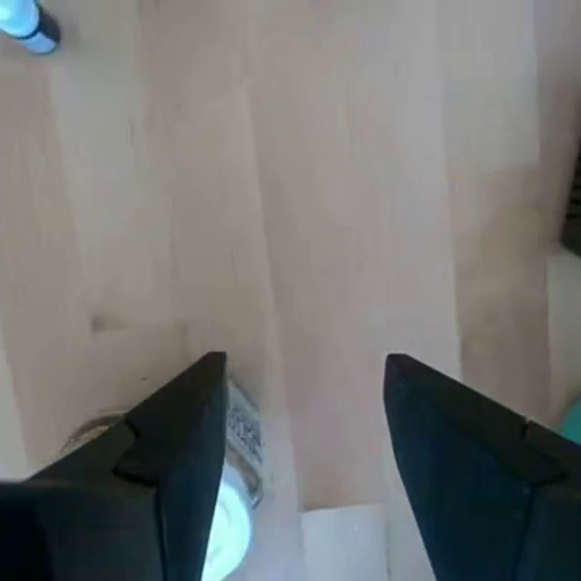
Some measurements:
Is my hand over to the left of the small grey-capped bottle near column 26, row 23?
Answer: no
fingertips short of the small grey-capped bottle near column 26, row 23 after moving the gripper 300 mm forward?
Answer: no
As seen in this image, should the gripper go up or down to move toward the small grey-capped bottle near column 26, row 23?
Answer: up
